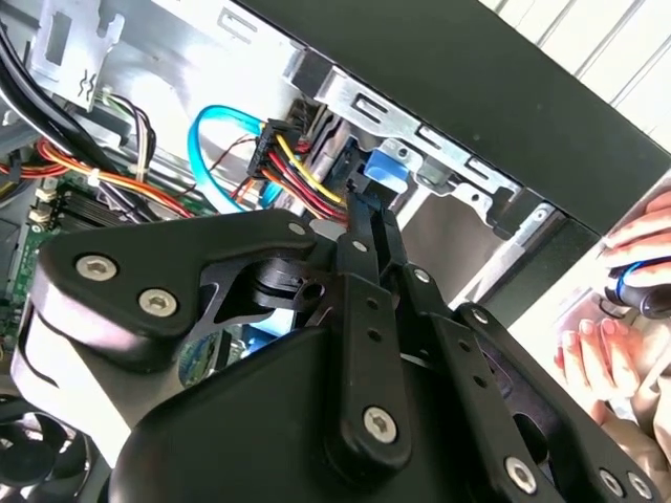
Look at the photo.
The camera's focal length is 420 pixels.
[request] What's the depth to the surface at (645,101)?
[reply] approximately 30.8 cm
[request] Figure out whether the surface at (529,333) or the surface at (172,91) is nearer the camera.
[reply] the surface at (172,91)
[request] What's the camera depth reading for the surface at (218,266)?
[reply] approximately 9.0 cm
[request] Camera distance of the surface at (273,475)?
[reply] approximately 5.8 cm
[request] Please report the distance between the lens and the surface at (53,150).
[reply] approximately 21.2 cm
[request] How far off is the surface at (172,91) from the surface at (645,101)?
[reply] approximately 34.8 cm
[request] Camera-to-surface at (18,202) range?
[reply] approximately 31.8 cm
